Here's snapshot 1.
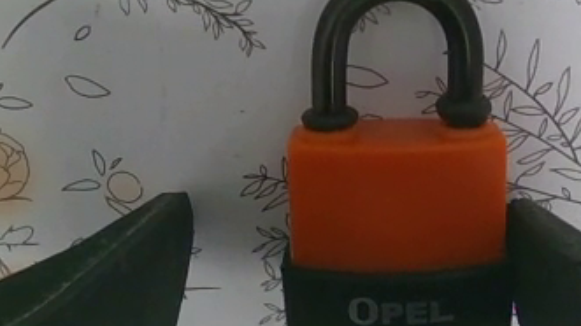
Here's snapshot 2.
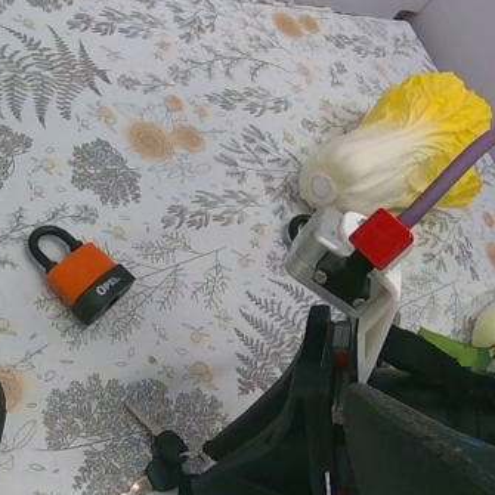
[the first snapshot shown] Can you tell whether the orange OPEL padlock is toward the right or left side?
right
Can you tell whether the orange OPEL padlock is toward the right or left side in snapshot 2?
left
